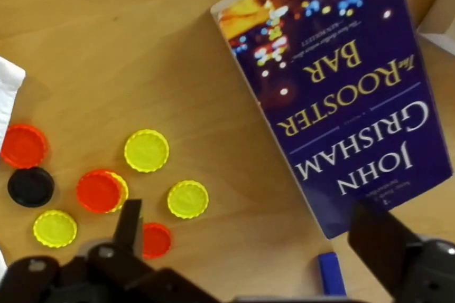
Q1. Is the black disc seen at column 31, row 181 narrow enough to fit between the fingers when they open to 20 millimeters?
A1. no

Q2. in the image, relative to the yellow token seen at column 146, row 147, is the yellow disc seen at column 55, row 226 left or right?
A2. left

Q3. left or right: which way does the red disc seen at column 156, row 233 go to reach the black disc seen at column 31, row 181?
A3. left

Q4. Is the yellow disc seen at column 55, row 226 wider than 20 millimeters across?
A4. yes

